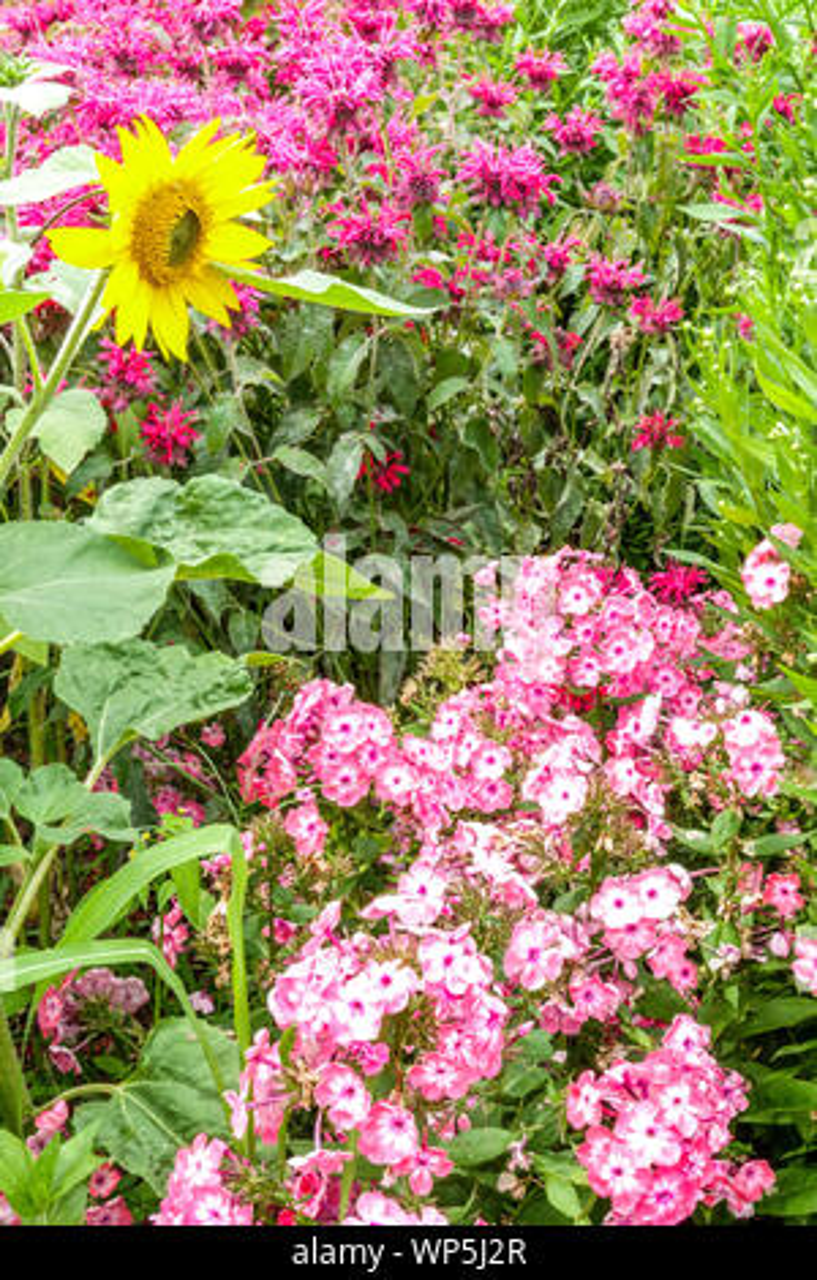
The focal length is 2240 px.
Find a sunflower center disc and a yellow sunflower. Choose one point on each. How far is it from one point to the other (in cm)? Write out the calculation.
Sunflower center disc: at (164, 235), depth ~ 115.6 cm
Yellow sunflower: at (172, 232), depth ~ 116.0 cm
Gap in the image plane ~ 0.4 cm
Depth gap = 116.0 - 115.6 = 0.4 cm
Distance = sqrt(gap in the image plane**2 + depth gap**2) = sqrt(0.4**2 + 0.4**2) = 0.6 cm
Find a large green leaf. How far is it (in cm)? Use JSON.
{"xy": [208, 529], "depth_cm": 127.2}
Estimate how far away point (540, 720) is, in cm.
157.2
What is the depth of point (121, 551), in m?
1.19
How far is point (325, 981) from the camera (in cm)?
116.2
